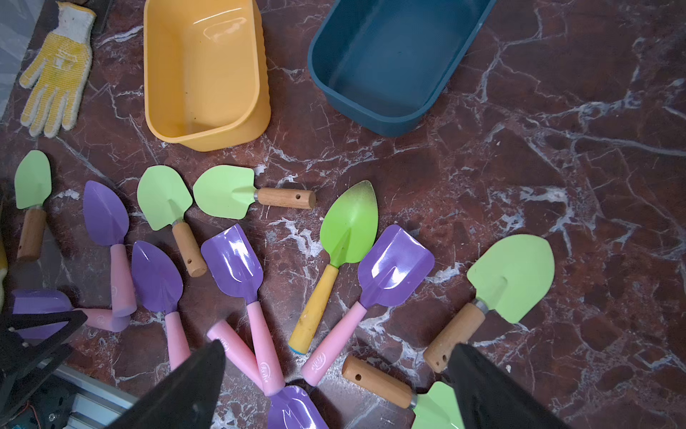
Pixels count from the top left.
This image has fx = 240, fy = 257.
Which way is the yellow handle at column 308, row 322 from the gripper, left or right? Left
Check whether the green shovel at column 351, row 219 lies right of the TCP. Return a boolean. True
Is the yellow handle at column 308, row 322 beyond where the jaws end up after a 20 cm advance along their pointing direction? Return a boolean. False
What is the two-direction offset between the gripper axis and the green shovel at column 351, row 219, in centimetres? 1.9 cm to the right / 5.9 cm down
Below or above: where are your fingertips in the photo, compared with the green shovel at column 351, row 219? Below
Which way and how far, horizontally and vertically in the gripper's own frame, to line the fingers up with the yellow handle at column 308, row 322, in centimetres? 3.3 cm to the left / 14.5 cm down
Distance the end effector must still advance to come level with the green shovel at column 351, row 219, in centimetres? 22.3 cm
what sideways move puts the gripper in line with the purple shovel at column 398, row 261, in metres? 0.076 m to the right
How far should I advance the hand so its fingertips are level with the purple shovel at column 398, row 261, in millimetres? 180 mm
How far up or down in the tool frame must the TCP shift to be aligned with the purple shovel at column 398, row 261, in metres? 0.091 m down
